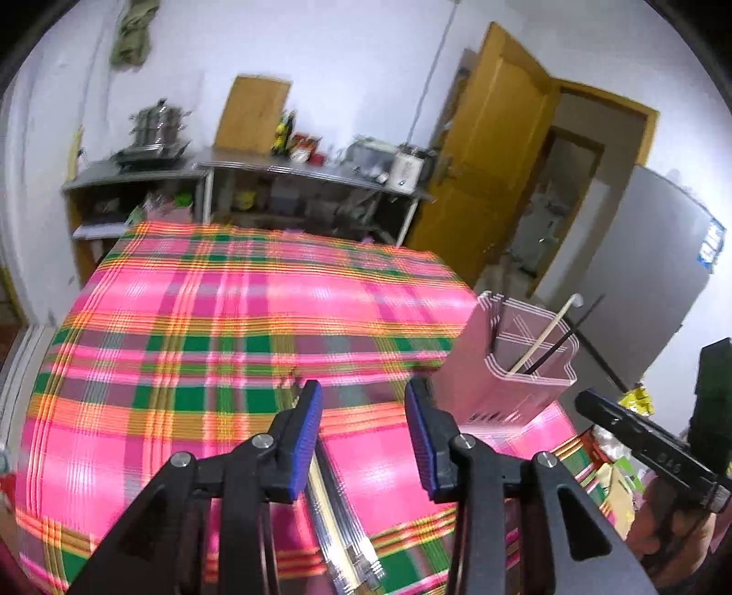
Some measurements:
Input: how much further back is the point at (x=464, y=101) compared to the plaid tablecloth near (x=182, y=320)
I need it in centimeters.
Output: about 80.9 cm
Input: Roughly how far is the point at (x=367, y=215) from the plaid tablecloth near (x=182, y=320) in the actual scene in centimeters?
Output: about 149.8 cm
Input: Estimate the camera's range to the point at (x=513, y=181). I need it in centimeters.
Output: about 158.5 cm
